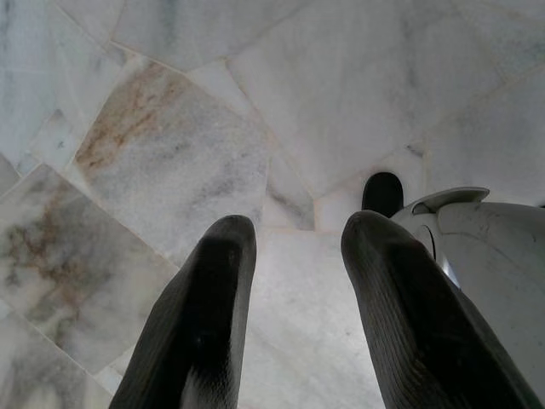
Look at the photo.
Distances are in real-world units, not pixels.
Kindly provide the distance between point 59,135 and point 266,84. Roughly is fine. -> 47 centimeters
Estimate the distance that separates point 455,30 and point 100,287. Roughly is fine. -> 87 centimeters
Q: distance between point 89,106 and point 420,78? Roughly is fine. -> 66 centimeters
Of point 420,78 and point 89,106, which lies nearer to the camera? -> Point 420,78
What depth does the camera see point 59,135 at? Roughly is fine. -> 75 centimeters
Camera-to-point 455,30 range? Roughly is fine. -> 61 centimeters
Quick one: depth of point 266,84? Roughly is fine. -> 66 centimeters
